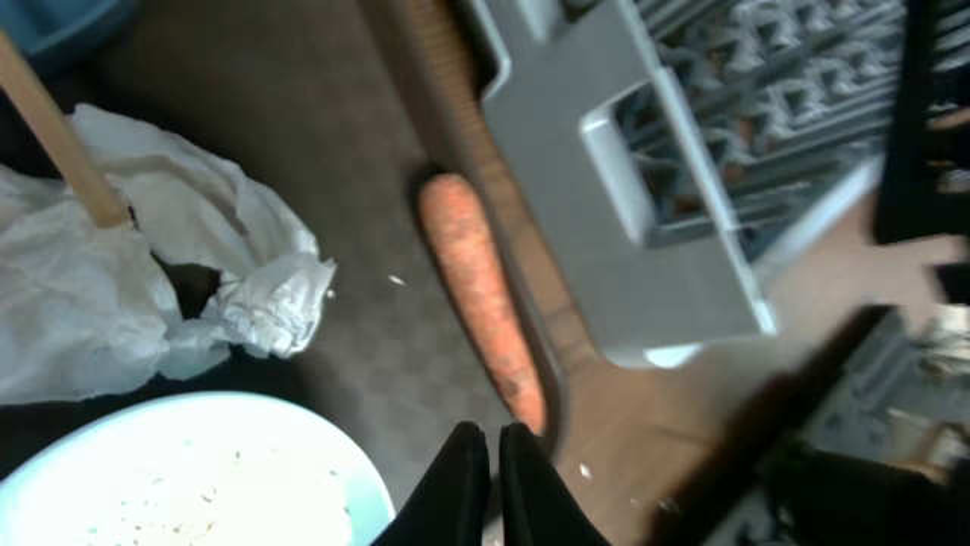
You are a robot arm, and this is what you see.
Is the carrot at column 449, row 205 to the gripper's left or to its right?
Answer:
Left.
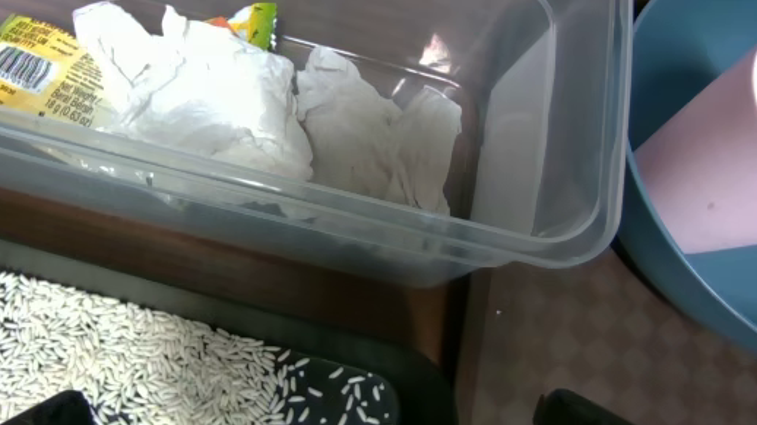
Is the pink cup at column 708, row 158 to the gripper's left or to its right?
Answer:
Right.
